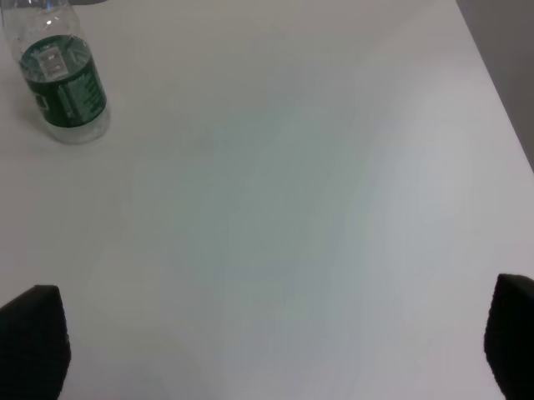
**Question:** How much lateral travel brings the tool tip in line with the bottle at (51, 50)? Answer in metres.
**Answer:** 0.149 m left

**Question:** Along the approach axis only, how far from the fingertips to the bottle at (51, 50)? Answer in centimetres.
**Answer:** 28.5 cm

